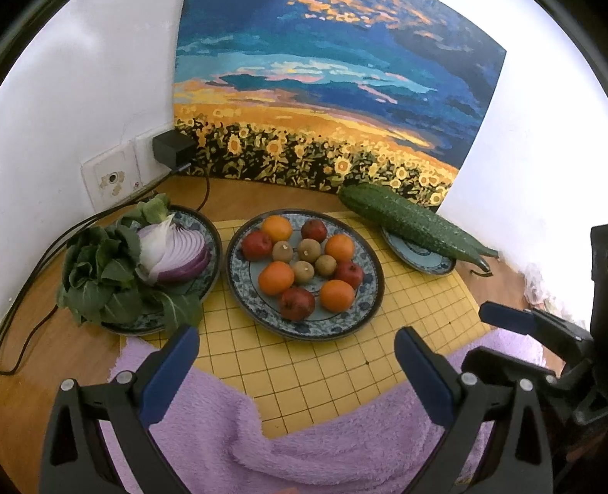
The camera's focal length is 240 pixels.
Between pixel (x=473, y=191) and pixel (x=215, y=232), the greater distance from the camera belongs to pixel (x=473, y=191).
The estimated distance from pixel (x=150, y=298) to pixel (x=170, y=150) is 21.3 centimetres.
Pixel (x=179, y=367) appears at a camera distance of 7.9 centimetres.
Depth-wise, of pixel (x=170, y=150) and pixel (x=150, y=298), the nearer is pixel (x=150, y=298).
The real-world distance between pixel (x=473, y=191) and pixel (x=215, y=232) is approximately 46.3 centimetres.
